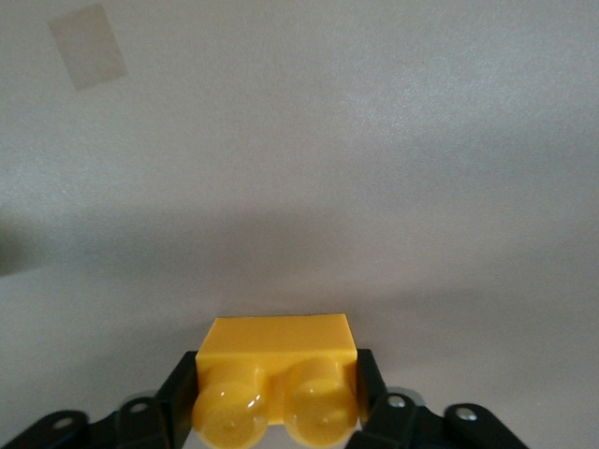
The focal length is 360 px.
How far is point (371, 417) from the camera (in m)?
0.103
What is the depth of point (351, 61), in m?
0.157
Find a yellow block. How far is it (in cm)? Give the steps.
Location: (271, 369)
Edge pixels: (272, 316), (275, 423)
Span in the image = sqrt((275 - 272)^2 + (423 - 316)^2) = 107 px
Real span ≈ 4.5 cm
Distance from the camera = focal length * real span / span in the image = 360 * 4.5 / 107 = 15.1 cm
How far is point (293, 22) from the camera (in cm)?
15.4
